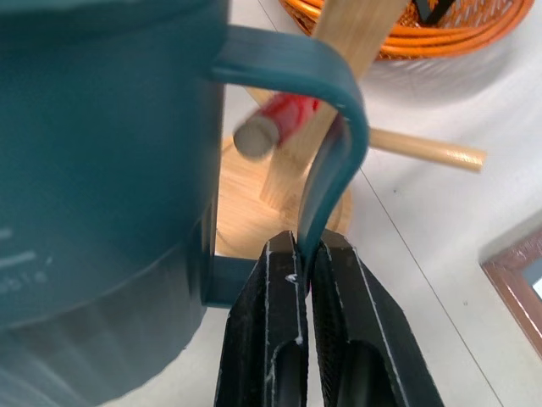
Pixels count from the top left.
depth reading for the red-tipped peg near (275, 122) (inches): 3.6
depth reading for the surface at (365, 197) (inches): 11.0
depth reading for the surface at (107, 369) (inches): 3.2
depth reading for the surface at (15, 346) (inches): 2.5
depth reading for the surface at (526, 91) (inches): 13.3
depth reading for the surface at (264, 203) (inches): 10.3
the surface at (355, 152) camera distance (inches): 2.6
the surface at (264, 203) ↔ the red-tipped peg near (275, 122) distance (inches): 6.8
